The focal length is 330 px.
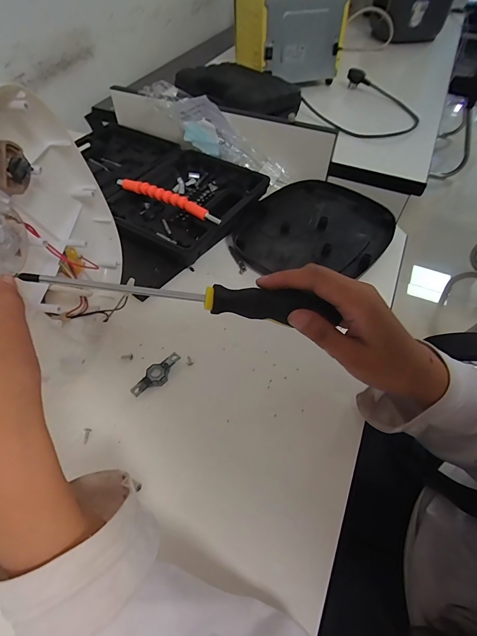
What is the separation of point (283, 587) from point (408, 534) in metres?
0.245

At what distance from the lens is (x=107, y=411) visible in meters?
0.321

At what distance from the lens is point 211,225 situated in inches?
16.97

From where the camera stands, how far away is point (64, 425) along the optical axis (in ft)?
1.007

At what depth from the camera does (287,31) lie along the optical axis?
0.697 m

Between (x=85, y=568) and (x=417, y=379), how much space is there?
0.741 feet

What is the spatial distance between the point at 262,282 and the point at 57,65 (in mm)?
688

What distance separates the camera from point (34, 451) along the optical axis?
0.146 meters

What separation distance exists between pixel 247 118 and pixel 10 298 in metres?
0.458

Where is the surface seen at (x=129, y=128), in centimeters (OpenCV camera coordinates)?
(-19.5, -33.9, 59.7)

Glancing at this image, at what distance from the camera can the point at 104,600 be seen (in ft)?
0.457

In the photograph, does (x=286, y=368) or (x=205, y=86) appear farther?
(x=205, y=86)

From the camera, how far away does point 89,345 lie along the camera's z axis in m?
0.359

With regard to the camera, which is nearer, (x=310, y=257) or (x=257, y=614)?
(x=257, y=614)

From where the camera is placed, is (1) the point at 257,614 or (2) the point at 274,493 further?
(2) the point at 274,493

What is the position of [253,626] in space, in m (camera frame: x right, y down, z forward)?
(0.009, 0.186, 0.201)

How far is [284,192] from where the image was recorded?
1.707ft

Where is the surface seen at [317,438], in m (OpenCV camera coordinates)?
(0.075, 0.114, 0.316)

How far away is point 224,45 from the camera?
1024mm

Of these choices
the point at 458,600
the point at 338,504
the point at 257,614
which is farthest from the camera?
the point at 458,600

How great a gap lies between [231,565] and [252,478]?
0.066 meters

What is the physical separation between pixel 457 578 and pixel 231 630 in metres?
0.292

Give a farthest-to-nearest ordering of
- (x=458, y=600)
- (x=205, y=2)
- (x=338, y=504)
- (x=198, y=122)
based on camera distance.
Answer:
(x=205, y=2)
(x=198, y=122)
(x=458, y=600)
(x=338, y=504)
